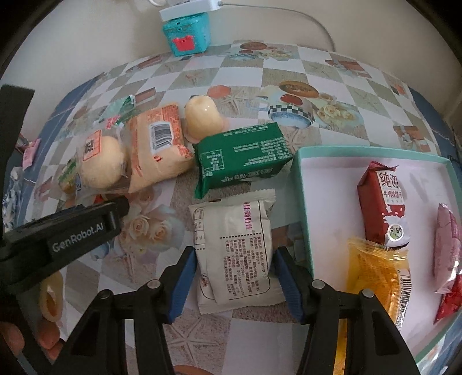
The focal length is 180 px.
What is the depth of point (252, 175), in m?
0.133
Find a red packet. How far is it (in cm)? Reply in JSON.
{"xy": [379, 189], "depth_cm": 10.5}
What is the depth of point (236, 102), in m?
0.181
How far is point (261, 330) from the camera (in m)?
0.106
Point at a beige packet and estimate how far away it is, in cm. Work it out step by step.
Location: (233, 244)
Edge pixels: (197, 255), (272, 248)
Apparent size = √((272 − 197)² + (255 − 248)²) = 75 px
Physical size ≈ 4.8 cm
Distance = focal length × physical size / apparent size = 180 × 4.8 / 75 = 11.5 cm
